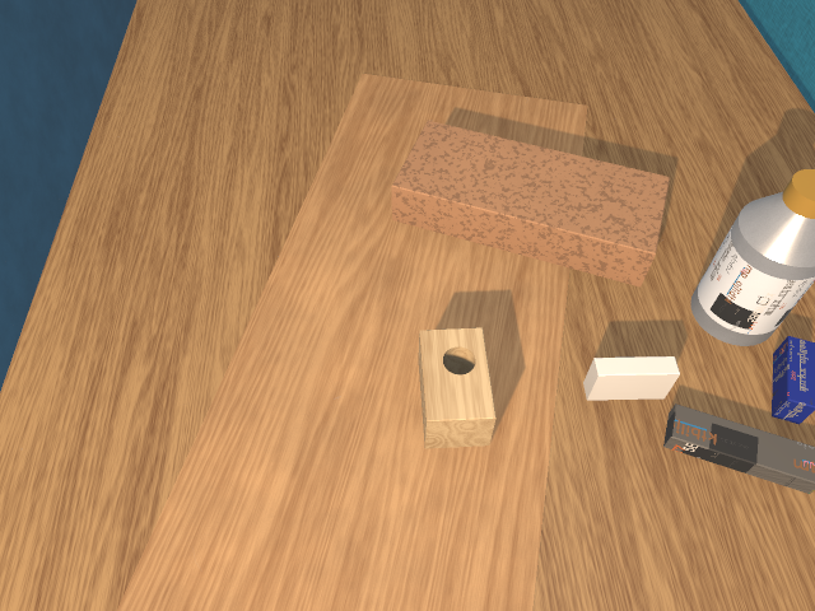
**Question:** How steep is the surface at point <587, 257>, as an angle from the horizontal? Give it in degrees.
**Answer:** 90

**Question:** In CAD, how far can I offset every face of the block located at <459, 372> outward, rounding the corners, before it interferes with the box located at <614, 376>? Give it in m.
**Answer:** 0.07

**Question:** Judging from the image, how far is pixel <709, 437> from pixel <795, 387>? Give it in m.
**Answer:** 0.07

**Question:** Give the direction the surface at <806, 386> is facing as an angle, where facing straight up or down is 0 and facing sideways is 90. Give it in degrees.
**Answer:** 0

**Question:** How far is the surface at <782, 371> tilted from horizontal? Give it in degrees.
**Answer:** 88

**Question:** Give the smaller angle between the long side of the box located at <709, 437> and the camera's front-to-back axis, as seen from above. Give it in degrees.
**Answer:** 70

